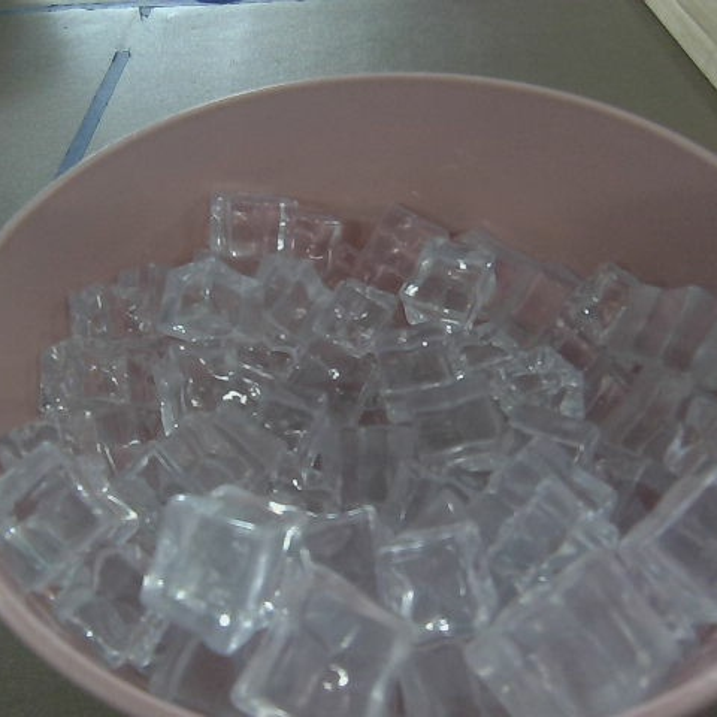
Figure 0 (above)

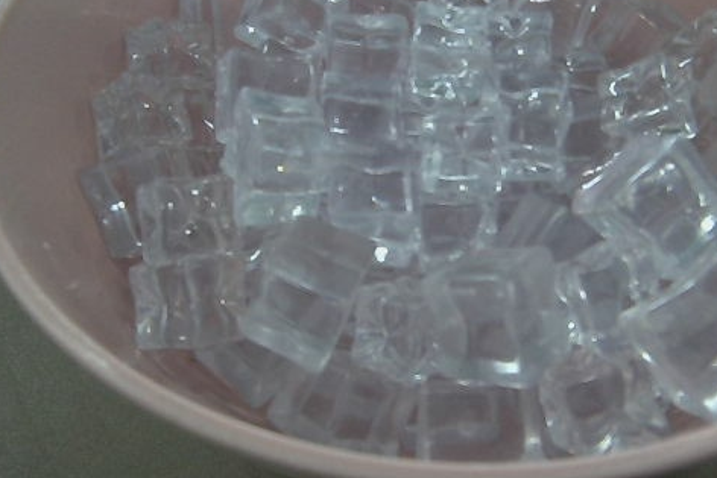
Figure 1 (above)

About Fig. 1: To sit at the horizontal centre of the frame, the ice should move left.
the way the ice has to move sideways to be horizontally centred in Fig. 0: right.
